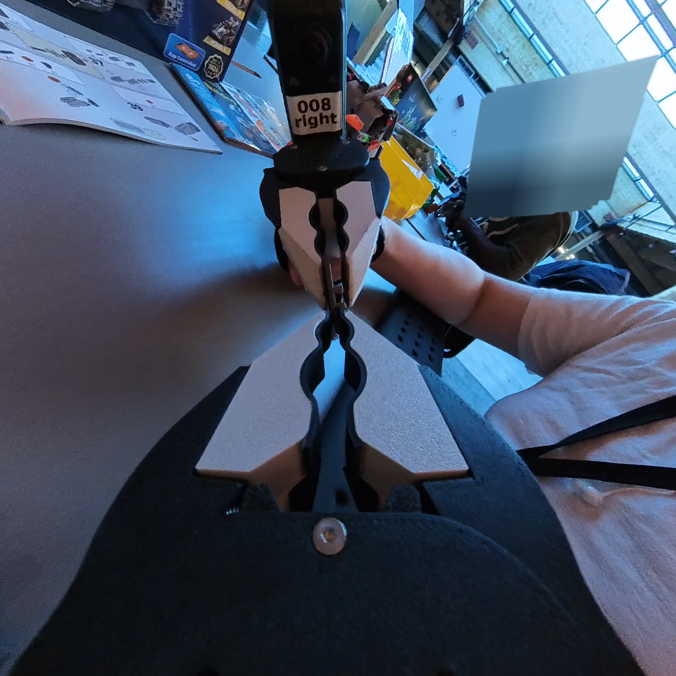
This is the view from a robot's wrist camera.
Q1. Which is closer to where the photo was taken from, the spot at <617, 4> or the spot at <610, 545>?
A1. spot at <610, 545>

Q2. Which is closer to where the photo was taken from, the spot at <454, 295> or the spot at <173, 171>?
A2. spot at <173, 171>

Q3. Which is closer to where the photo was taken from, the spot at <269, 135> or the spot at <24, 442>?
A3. spot at <24, 442>

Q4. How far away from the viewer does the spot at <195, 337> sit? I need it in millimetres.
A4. 178

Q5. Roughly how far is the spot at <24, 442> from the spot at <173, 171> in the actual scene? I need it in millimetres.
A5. 236

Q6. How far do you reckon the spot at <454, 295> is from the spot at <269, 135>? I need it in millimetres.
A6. 376

